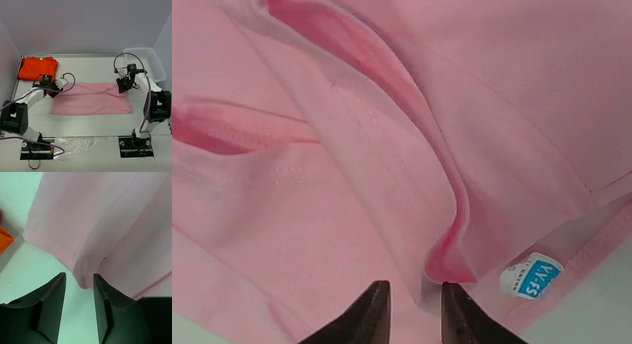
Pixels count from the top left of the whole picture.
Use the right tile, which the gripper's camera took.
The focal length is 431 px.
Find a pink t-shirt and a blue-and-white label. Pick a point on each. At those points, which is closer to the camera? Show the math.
Pink t-shirt: pixel (398, 112), depth ≈ 16.7 cm
Blue-and-white label: pixel (533, 277), depth ≈ 20.9 cm
Compare the depths: 16.7 < 20.9
Answer: pink t-shirt
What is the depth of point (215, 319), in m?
0.253
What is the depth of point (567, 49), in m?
0.164
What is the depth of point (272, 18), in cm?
15.1
